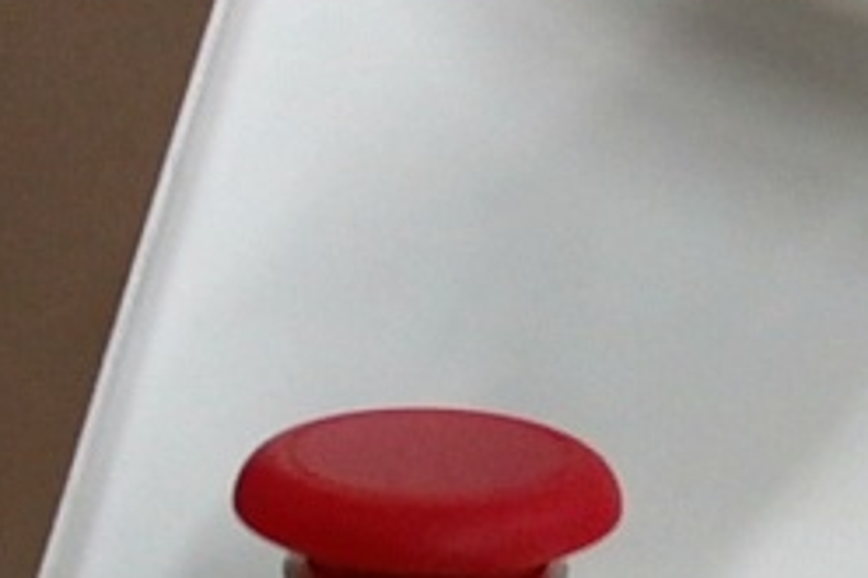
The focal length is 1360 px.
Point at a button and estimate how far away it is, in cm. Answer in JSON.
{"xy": [428, 495], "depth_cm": 13.1}
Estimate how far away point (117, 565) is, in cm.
20.1
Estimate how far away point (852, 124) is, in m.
0.22
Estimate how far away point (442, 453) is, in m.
0.14
